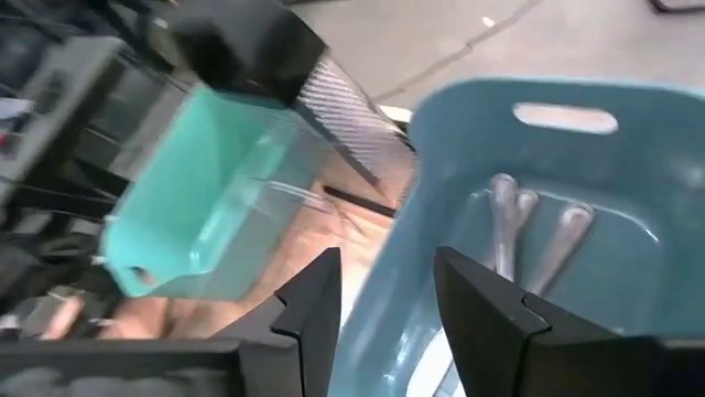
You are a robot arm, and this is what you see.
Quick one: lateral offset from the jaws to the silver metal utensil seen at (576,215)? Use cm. Right: 15.3 cm
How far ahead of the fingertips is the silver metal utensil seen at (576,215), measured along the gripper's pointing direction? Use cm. 15.1 cm
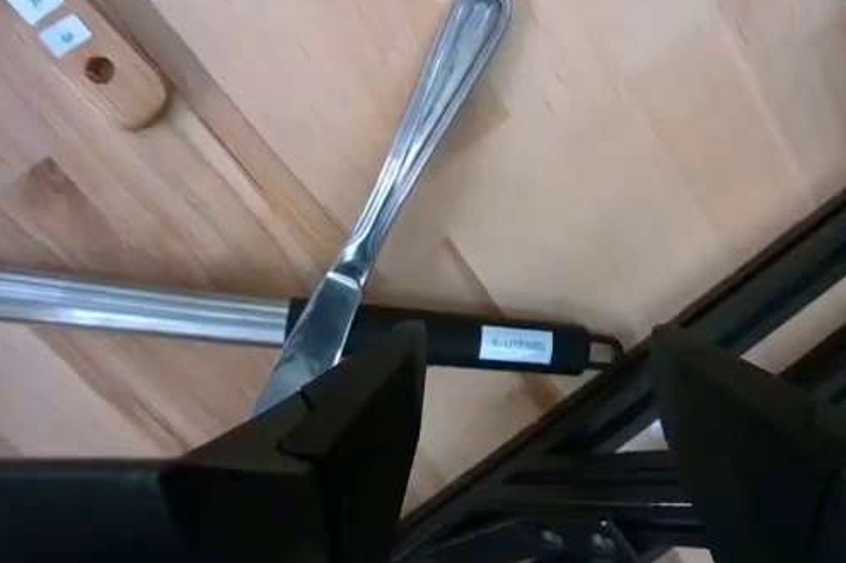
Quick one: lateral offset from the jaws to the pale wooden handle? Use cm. Left: 13.1 cm
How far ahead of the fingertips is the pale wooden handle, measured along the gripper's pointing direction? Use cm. 8.3 cm
